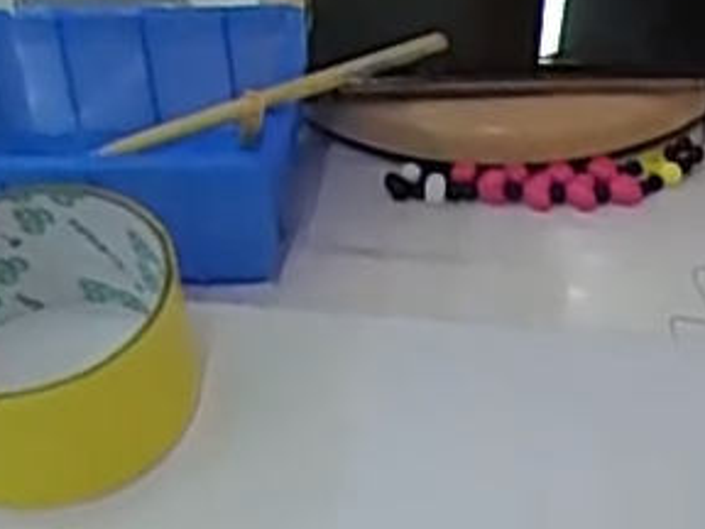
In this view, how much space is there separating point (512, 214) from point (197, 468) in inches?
5.76

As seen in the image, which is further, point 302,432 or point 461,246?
point 461,246

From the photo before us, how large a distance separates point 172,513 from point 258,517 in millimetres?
23

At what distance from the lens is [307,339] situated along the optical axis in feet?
1.50

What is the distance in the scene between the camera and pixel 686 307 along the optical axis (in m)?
0.46

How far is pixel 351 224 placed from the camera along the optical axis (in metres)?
0.51

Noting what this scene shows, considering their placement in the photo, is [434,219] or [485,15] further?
[485,15]

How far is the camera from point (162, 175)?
45.5cm

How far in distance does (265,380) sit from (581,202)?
130mm

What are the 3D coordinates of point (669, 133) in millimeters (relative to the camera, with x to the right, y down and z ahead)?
(111, -46, 527)

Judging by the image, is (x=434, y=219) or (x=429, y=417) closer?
(x=429, y=417)

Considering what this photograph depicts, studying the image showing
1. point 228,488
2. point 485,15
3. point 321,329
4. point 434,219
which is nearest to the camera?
point 228,488

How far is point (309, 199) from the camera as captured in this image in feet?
1.71

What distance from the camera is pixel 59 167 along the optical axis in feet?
1.52

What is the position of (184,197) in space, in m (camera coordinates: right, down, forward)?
(-0.051, -0.020, 0.461)

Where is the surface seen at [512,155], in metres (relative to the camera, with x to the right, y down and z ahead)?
(0.055, -0.038, 0.521)

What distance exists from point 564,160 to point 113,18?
163 mm

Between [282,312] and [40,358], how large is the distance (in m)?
0.07

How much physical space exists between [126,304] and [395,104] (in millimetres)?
121

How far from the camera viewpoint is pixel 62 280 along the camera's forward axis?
46.8 centimetres

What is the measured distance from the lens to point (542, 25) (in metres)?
0.59

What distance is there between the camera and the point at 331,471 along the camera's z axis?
421 mm

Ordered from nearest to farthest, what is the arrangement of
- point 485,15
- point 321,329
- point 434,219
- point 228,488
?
point 228,488 → point 321,329 → point 434,219 → point 485,15
